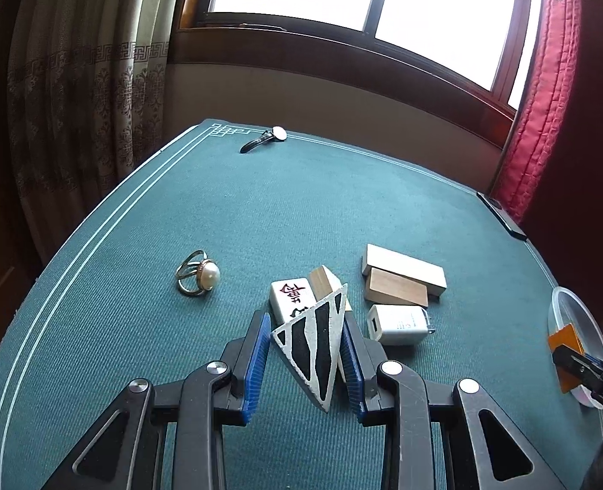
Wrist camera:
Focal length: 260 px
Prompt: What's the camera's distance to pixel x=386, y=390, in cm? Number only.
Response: 7

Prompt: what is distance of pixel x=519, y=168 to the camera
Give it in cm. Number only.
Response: 51

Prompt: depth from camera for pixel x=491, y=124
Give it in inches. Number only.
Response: 23

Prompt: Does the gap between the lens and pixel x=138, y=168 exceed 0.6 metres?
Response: no

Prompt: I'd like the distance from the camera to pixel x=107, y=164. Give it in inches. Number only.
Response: 24

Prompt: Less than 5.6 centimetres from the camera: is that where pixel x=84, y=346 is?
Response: no

